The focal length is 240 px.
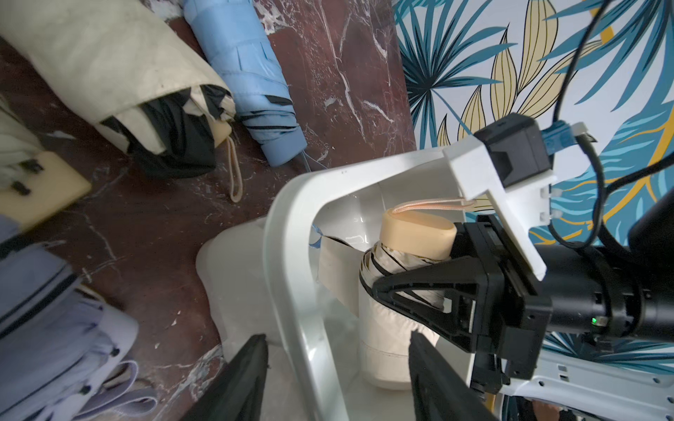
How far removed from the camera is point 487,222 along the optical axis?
0.196m

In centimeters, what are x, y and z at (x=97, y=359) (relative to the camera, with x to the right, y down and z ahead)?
(-11.6, 6.8, 11.4)

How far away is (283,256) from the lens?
3.04 inches

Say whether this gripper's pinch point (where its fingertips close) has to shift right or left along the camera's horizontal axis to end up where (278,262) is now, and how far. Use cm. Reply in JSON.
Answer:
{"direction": "left", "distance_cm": 1.9}

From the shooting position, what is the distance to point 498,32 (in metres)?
0.539

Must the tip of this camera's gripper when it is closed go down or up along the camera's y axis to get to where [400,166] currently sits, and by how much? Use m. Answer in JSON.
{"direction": "up", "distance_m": 0.076}

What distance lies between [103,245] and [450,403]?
19.8cm

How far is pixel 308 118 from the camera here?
0.312m

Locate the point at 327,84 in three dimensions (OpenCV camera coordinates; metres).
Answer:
(-0.013, -0.177, 0.355)

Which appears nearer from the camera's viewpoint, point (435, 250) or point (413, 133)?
point (435, 250)

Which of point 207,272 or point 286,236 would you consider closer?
point 286,236

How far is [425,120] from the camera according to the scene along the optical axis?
663 millimetres

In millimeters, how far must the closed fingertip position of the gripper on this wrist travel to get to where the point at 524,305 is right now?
112

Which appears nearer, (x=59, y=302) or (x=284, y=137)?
(x=59, y=302)

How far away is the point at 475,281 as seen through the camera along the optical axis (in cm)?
15.0

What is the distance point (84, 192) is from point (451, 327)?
0.243 meters

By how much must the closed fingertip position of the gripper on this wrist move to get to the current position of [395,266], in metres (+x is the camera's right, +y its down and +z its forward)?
(0.046, -0.009, 0.089)

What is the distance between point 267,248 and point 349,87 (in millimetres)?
388

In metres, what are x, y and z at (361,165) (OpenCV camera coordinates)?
(0.012, -0.020, 0.117)

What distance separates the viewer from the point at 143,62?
0.125m

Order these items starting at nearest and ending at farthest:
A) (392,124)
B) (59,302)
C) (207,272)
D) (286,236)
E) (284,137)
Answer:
(286,236) < (59,302) < (207,272) < (284,137) < (392,124)

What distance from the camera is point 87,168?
14.6 centimetres

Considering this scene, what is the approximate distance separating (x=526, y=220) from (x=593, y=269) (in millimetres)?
61

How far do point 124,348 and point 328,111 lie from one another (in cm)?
31.8

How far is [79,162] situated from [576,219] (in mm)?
760

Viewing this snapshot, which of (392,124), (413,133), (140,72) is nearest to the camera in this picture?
(140,72)

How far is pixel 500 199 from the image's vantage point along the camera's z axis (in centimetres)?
13.6
